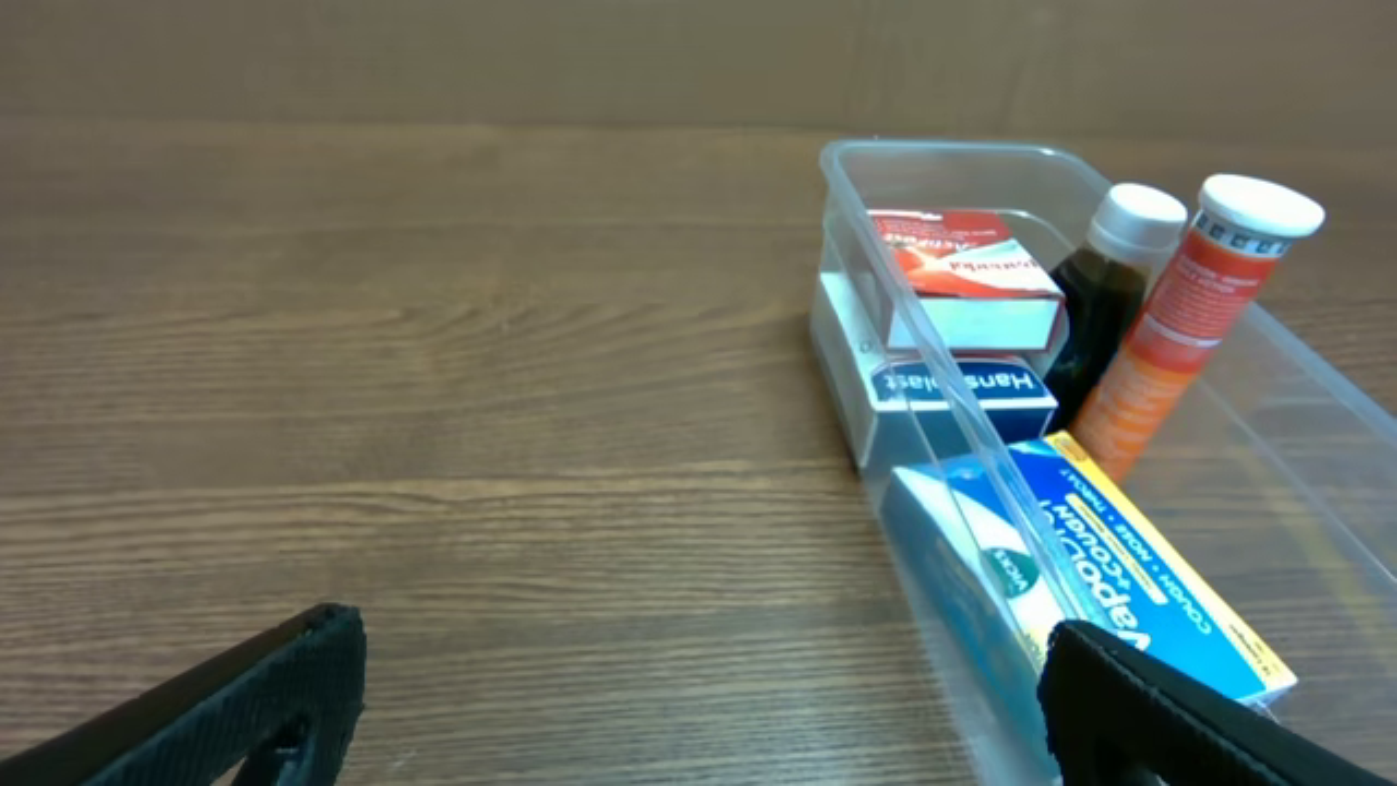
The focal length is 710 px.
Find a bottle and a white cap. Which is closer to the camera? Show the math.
Bottle: at (1142, 217), depth ~ 26.5 cm
White cap: at (1249, 204), depth ~ 22.1 cm
Compare the depths: 22.1 < 26.5
Closer to the camera: white cap
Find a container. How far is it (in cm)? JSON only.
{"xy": [1262, 479], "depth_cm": 23.7}
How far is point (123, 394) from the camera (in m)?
0.317
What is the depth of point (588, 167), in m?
0.515
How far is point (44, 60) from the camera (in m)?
0.498
